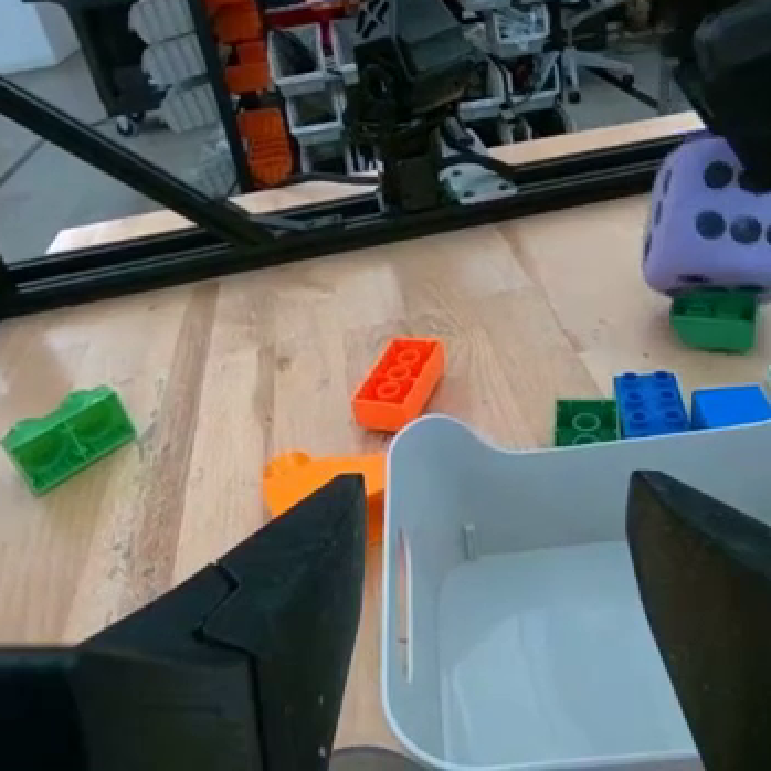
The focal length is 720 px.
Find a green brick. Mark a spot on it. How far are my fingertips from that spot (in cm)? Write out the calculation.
Where the fingertips would meet: pixel (494, 498), depth ≈ 10.9 cm
Green brick: pixel (714, 317), depth ≈ 41.0 cm
Forward = object depth - fingertip depth = 41.0 - 10.9 = 30.1 cm
Right of the fingertips ≈ 15.6 cm
Down from the fingertips ≈ -5.3 cm
Total distance = sqrt(forward^2 + right^2 + down^2) = sqrt(30.1^2 + 15.6^2 + (-5.3)^2) = 34.3 cm
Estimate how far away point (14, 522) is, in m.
0.379
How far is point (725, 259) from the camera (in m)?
0.387
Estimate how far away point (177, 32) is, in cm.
231.3
